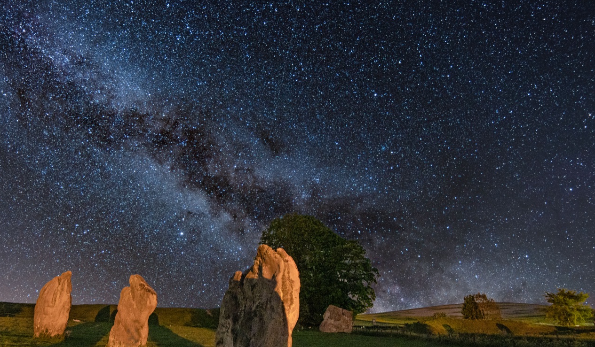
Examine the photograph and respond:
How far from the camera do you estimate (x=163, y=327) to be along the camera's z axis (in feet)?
113

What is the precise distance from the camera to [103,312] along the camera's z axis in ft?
140

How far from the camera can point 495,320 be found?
42.2 meters

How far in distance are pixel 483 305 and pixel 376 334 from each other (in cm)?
2557

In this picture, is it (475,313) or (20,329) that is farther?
(475,313)

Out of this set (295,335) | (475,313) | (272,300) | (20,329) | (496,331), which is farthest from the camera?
(475,313)

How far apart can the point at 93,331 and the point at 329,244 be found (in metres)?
27.2

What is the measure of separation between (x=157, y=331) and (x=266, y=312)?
24917 mm

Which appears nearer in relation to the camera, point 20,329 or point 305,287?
point 20,329

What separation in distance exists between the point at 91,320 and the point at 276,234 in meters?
23.5

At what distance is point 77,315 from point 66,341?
30.3m

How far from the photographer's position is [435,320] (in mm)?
48091

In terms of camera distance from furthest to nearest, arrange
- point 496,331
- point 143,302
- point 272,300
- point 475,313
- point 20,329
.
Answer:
point 475,313, point 496,331, point 20,329, point 143,302, point 272,300

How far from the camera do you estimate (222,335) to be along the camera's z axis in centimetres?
1075

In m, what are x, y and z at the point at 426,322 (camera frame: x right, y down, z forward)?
(15.63, 18.89, 45.08)

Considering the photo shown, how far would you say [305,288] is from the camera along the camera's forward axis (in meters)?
41.4

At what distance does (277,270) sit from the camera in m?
10.2

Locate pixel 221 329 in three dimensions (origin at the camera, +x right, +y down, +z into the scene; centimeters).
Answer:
(-238, 491, 1091)

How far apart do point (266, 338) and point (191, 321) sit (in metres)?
39.0

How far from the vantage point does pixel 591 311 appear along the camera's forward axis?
202ft

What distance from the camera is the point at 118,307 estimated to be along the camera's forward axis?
54.7ft

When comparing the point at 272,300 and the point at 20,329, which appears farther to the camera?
the point at 20,329

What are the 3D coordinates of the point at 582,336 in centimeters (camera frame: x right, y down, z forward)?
(2383, 1413, 3160)
